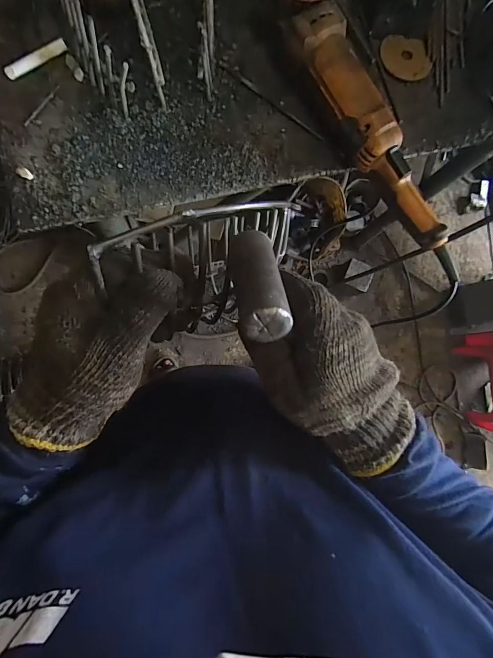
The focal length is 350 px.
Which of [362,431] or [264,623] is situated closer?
[264,623]

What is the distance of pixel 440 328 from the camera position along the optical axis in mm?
1407

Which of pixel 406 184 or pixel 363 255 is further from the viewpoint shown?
pixel 363 255

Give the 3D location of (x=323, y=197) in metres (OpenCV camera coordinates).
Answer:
(0.266, -0.450, 1.204)

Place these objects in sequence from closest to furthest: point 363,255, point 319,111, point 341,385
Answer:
point 341,385 → point 319,111 → point 363,255

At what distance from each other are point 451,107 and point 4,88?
576 mm

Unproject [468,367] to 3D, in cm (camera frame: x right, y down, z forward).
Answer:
(89.8, 15.6, 142.3)

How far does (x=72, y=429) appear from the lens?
0.787 ft

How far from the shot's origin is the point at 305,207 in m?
1.216

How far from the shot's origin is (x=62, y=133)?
1.383 ft

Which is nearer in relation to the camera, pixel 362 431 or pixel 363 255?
pixel 362 431

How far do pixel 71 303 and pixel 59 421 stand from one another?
3.29 inches

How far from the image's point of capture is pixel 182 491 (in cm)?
24.4

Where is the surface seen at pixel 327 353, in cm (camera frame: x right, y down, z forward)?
(5.4, 1.6, 23.4)

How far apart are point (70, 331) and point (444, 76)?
593mm

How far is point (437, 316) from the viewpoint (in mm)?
1384

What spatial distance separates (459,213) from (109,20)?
1.469m

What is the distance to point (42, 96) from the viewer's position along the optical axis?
424 millimetres

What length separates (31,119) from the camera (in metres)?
0.417

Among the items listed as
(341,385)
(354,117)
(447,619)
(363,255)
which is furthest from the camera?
(363,255)

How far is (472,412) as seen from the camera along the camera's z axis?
4.533ft

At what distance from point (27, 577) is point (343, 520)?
17.9 cm

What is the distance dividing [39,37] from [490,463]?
1796 millimetres
